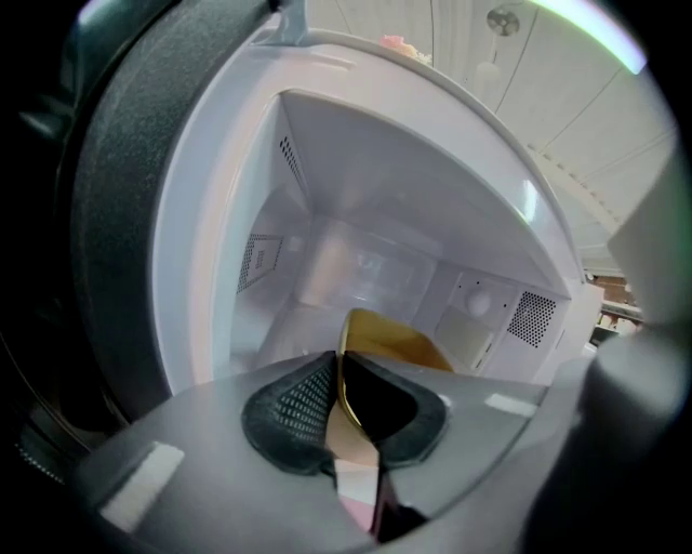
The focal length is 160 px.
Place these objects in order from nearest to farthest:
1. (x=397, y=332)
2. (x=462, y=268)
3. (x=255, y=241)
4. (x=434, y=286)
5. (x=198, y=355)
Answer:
(x=198, y=355) → (x=255, y=241) → (x=397, y=332) → (x=462, y=268) → (x=434, y=286)

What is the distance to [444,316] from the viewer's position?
10.62 inches

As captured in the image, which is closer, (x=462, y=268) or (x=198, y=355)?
(x=198, y=355)

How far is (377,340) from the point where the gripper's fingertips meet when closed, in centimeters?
9.4

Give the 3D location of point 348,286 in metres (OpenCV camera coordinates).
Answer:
(0.012, 0.024, 0.336)

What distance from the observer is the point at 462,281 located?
0.253m

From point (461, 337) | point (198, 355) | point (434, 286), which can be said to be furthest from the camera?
point (434, 286)

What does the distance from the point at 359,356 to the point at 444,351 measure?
0.231 meters

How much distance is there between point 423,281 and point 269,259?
310mm

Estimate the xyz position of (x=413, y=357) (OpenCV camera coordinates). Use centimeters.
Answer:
(8.4, 9.9, 17.3)

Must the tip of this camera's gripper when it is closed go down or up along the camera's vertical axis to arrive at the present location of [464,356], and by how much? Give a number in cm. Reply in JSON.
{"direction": "down", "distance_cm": 7.1}

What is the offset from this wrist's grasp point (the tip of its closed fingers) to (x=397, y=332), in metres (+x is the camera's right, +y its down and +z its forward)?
(0.058, 0.017, 0.077)

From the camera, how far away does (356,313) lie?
18.9 cm

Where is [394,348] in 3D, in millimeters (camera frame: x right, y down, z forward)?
(64, 92, 188)

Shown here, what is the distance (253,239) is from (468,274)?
316 mm

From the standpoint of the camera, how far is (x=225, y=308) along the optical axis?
0.196 feet

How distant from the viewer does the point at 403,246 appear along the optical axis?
32.1 centimetres

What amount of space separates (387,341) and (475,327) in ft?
0.471

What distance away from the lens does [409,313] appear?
35.7 cm

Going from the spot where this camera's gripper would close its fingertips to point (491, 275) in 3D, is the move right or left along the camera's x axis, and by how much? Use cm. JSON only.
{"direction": "right", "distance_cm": 21.6}

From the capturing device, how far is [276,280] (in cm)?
24.5

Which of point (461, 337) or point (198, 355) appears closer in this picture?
point (198, 355)

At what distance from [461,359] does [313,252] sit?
0.314m

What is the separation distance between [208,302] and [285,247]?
209mm

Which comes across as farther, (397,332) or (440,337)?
(440,337)

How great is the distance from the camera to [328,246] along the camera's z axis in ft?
1.032

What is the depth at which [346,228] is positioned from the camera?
30.7 centimetres
